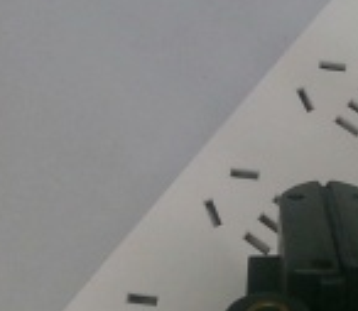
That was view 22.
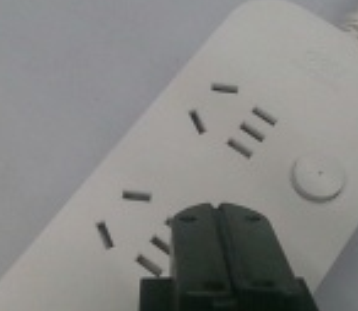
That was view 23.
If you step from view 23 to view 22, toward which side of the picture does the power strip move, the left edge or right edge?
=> right edge
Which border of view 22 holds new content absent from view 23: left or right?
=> left
